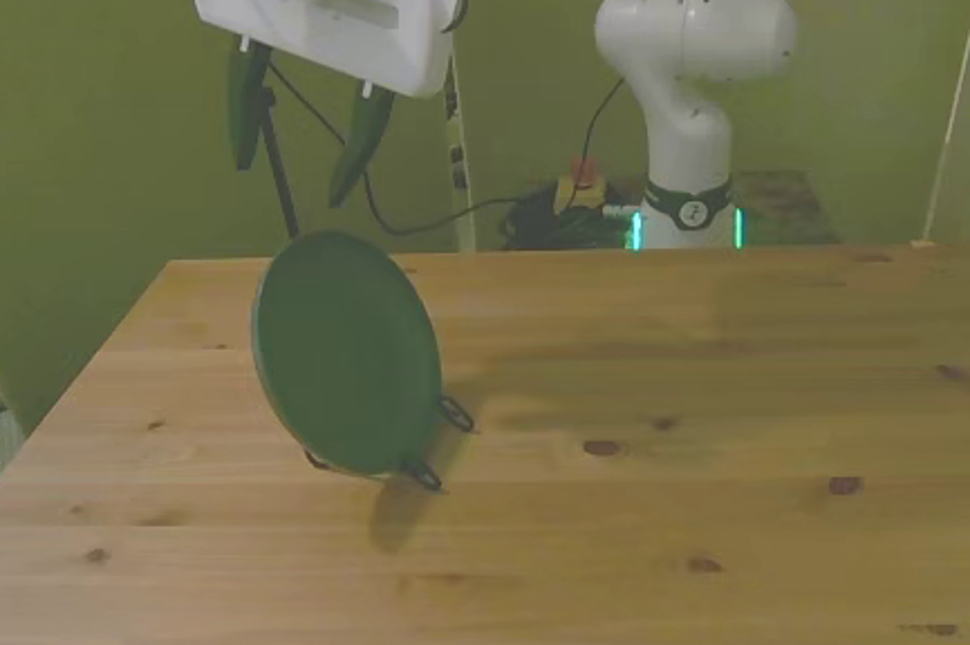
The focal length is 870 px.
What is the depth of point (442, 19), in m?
0.59
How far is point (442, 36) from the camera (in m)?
0.60
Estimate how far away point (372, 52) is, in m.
0.60
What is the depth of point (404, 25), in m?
0.59
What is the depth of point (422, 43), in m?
0.59
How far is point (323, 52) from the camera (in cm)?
61.4
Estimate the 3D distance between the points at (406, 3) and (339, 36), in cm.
5.8
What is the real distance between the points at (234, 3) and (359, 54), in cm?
11.0
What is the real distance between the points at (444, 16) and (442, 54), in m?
0.03
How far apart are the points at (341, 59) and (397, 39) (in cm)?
4.7
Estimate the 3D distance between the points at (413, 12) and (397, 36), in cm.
2.0
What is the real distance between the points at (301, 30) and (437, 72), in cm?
10.4
